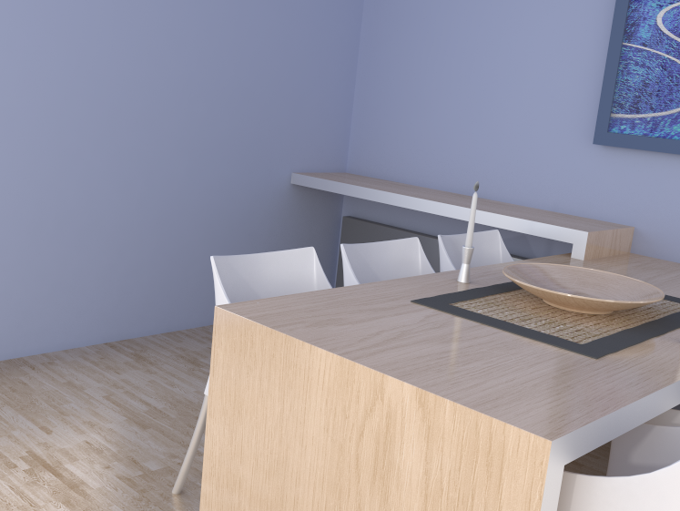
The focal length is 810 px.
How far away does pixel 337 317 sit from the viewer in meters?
2.17

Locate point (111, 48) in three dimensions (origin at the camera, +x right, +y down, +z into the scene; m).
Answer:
(-1.04, -0.94, 3.64)

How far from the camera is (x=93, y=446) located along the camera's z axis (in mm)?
2845

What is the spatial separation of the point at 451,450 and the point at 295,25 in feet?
10.7

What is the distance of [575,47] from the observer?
153 inches

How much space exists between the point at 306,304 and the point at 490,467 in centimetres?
82

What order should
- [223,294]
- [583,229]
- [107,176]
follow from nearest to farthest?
1. [223,294]
2. [583,229]
3. [107,176]

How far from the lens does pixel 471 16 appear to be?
168 inches

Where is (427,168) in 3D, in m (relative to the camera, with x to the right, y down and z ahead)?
(0.49, -0.49, 4.54)

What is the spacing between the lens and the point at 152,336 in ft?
13.5

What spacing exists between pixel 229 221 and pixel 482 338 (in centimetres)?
247

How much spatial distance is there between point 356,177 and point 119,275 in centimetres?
154

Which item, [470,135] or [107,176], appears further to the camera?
[470,135]

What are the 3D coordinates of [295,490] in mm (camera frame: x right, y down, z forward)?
(-110, 579, 1991)

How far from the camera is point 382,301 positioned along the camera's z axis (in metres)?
2.40

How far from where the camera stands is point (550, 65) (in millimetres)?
3983

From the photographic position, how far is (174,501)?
2.54 metres

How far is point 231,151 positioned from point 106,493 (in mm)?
2171

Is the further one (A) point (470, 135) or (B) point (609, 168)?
(A) point (470, 135)

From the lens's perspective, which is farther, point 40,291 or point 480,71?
point 480,71

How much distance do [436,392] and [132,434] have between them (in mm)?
1659

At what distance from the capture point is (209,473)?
2228 millimetres

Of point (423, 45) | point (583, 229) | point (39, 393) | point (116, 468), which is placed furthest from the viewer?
point (423, 45)
